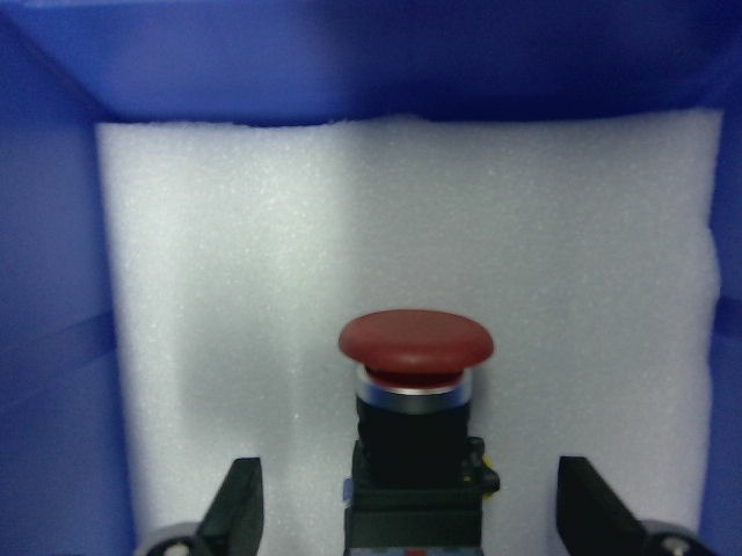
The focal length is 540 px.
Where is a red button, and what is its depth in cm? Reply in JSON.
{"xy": [408, 342], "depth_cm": 12.8}
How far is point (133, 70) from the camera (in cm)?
13.1
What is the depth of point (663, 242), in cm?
15.2
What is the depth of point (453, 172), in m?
0.151
